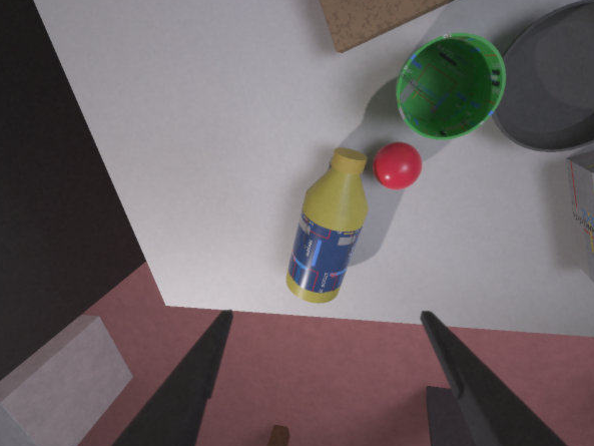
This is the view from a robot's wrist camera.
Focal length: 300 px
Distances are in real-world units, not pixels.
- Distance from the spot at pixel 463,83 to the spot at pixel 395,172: 9.0 centimetres
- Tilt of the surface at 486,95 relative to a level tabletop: 90°
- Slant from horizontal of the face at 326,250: 8°
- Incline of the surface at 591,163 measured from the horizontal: 90°
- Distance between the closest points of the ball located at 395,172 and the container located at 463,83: 1.9 centimetres
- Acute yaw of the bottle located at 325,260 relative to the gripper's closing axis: 78°
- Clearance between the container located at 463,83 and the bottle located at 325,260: 4.6 centimetres
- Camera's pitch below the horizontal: 57°
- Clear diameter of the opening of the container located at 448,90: 6.0 centimetres
